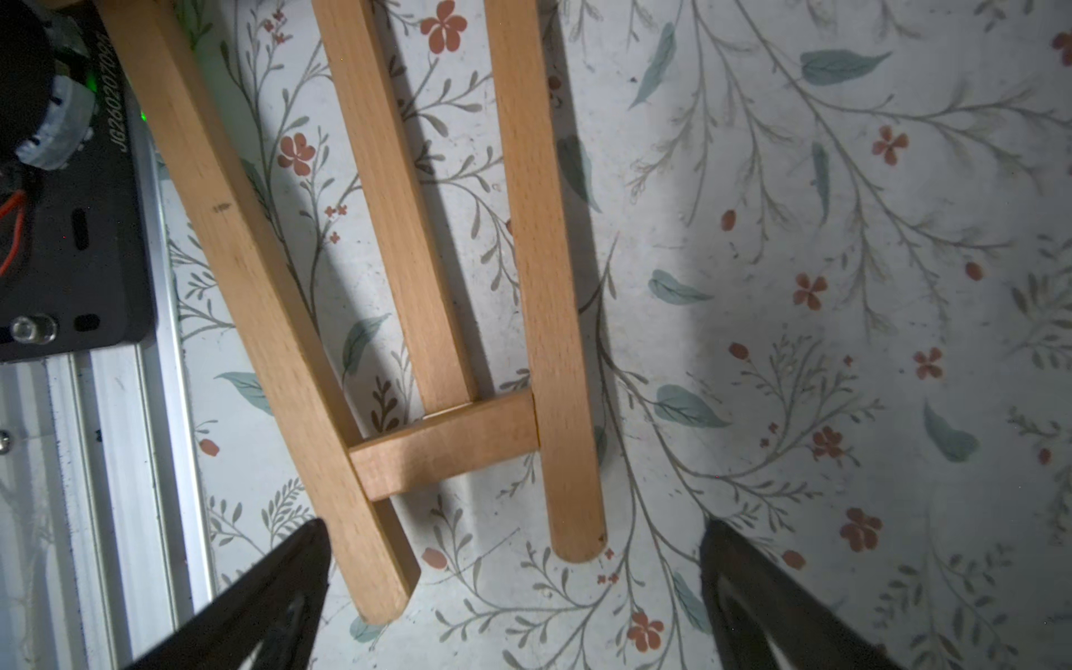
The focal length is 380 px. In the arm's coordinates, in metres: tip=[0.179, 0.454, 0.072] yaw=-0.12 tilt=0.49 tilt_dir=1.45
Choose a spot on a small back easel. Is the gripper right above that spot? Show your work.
Small back easel: at (470, 434)
Spot straight below the gripper: (521, 464)
Gap right in the picture ≈ -0.017 m
Gap up in the picture ≈ 0.018 m
Picture right, in the arm's axes = (cos(yaw), sin(yaw)) = (cos(-0.12), sin(-0.12)) = (0.993, -0.120)
Picture up, in the arm's axes = (-sin(yaw), cos(yaw)) = (0.120, 0.993)
Move = gap right * picture right + gap up * picture up = -0.017 * (0.993, -0.120) + 0.018 * (0.120, 0.993) = (-0.015, 0.020) m
New position = tip + move = (0.179, 0.454) + (-0.015, 0.020) = (0.164, 0.474) m
Distance to move = sqrt((-0.015)^2 + 0.020^2) = 0.025 m
Lined up (within 0.02 m)? 0.025 >= 0.02, so no
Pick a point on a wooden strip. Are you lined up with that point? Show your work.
Wooden strip: at (374, 554)
Spot straight below the gripper: (521, 464)
Gap right in the picture ≈ -0.049 m
Gap up in the picture ≈ -0.019 m
Picture right, in the arm's axes = (cos(yaw), sin(yaw)) = (cos(-0.12), sin(-0.12)) = (0.993, -0.120)
Picture up, in the arm's axes = (-sin(yaw), cos(yaw)) = (0.120, 0.993)
Move = gap right * picture right + gap up * picture up = -0.049 * (0.993, -0.120) + (-0.019) * (0.120, 0.993) = (-0.051, -0.013) m
New position = tip + move = (0.179, 0.454) + (-0.051, -0.013) = (0.128, 0.441) m
Distance to move = sqrt((-0.051)^2 + (-0.013)^2) = 0.053 m
Lined up (within 0.02 m)? 0.053 >= 0.02, so no
